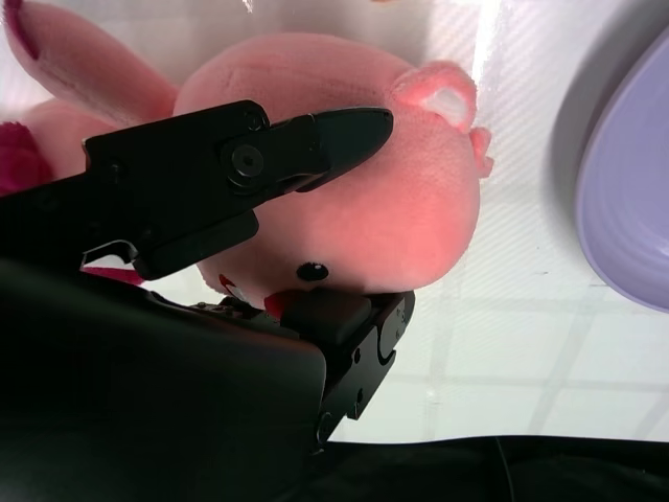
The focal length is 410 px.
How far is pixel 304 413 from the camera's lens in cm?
8.2

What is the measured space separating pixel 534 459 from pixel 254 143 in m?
0.689

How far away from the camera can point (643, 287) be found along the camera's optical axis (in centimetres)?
21.4

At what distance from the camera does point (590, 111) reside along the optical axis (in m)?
0.187

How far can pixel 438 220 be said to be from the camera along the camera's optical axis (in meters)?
0.135

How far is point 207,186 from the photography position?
81mm

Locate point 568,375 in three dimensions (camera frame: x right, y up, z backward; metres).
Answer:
(0.173, -0.092, -0.307)

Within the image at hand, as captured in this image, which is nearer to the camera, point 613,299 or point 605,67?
point 605,67

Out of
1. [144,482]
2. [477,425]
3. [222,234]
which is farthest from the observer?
[477,425]

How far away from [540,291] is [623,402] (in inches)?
5.66

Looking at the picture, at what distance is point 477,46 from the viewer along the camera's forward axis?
0.175m

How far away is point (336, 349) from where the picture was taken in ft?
0.343

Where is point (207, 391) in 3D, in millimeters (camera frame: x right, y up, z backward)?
(-21, -22, -67)

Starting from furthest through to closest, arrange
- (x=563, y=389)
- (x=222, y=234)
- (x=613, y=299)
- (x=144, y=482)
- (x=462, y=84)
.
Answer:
(x=563, y=389) > (x=613, y=299) > (x=462, y=84) > (x=222, y=234) > (x=144, y=482)

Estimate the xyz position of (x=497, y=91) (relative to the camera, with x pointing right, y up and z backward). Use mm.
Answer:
(73, 74, -186)

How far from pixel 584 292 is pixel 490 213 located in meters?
0.087

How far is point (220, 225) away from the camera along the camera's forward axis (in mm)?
84

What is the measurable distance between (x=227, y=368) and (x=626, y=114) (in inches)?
7.66

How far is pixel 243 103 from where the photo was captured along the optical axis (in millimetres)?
85

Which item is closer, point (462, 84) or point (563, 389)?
point (462, 84)

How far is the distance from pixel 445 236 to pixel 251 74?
78 millimetres

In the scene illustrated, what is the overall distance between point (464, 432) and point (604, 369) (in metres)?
0.140

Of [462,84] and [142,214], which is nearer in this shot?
[142,214]
